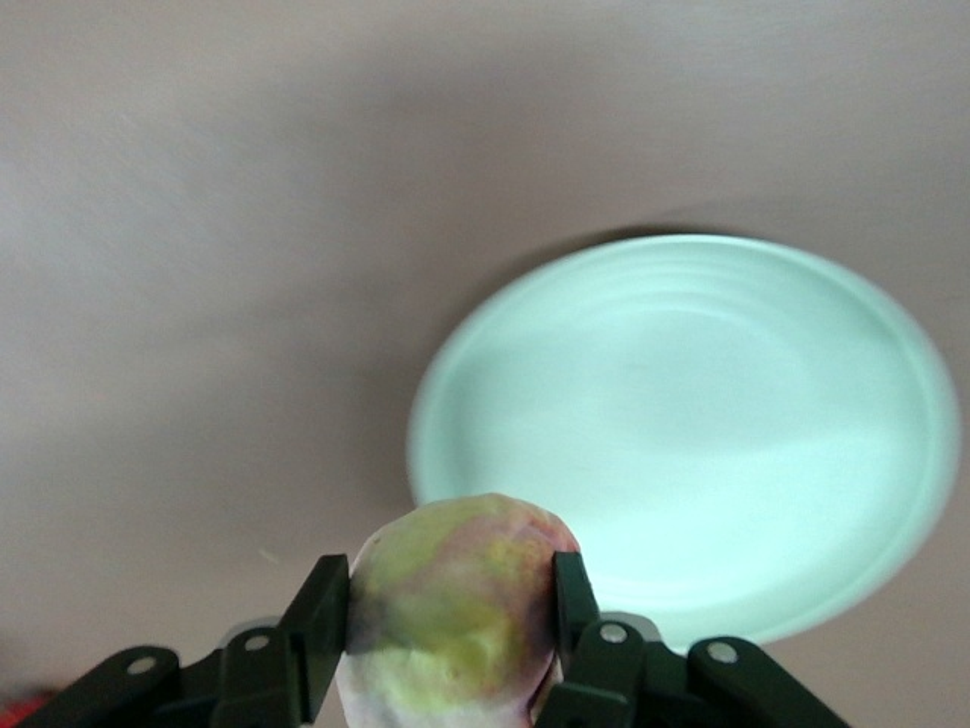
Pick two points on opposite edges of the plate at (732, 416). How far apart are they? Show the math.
True size ≈ 23.2 cm
Opposite edges: (486, 301), (915, 549)
Apparent size = sqrt((915 - 486)^2 + (549 - 301)^2) = 496 px
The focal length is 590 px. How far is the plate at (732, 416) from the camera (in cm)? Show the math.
Depth = focal length * true size / apparent size = 590 * 23.2 / 496 = 27.6 cm
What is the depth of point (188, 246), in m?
0.268
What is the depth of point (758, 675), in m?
0.099
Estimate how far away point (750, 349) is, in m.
0.250
